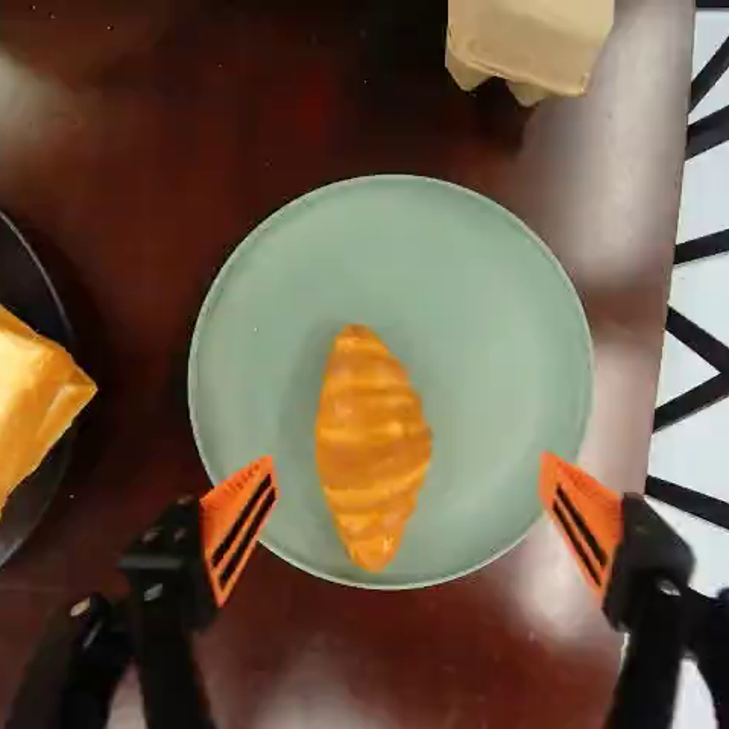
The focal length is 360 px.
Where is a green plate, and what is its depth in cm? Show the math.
Location: (500, 304)
Endpoints: (282, 558), (493, 201)
Size in the image = √((493 − 282)² + (558 − 201)²) = 415 px
Real size ≈ 25.4 cm
Depth = focal length × real size ÷ size in the image = 360 × 25.4 ÷ 415 = 22.0 cm
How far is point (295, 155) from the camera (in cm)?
22.3
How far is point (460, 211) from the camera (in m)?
0.230
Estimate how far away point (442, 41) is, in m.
0.240
